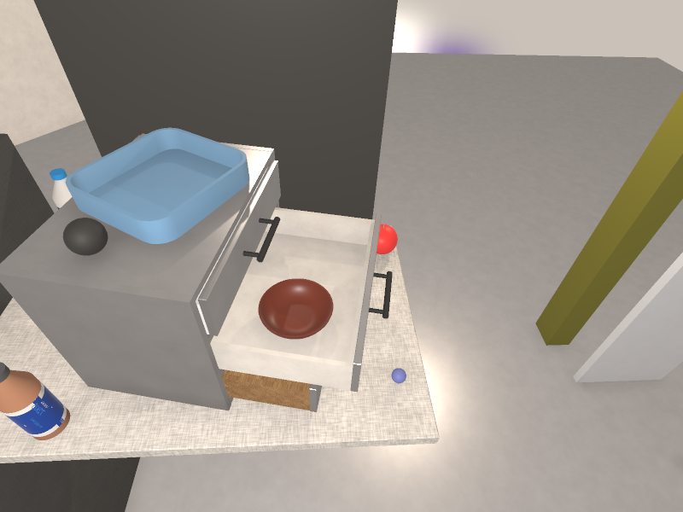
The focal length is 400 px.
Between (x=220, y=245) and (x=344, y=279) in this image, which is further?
(x=344, y=279)

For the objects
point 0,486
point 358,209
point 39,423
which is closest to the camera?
point 39,423

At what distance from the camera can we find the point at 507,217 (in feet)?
8.678

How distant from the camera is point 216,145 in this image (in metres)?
0.707

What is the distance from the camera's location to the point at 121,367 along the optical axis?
0.667 meters

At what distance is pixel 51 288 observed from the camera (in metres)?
0.532

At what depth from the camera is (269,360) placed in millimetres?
616

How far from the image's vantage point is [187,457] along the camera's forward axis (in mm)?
1518

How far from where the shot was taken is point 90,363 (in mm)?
677

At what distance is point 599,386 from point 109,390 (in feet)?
6.344

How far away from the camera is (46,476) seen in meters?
0.990

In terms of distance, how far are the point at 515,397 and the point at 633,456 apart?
466 mm

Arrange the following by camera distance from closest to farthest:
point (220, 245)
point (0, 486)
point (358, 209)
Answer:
point (220, 245) < point (0, 486) < point (358, 209)

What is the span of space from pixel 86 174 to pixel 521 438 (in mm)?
1729

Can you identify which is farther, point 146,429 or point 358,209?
point 358,209

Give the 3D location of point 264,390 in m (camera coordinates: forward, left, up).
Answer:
(0.690, 0.133, -0.232)

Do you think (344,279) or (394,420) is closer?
(394,420)

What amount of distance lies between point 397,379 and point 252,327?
0.289 meters

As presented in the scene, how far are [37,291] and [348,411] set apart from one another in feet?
1.715

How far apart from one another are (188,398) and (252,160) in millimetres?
450

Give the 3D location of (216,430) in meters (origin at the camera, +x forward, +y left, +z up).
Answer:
(0.698, 0.218, -0.305)

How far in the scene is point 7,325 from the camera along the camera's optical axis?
836 mm

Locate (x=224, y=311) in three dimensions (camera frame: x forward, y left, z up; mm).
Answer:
(603, 176, -83)
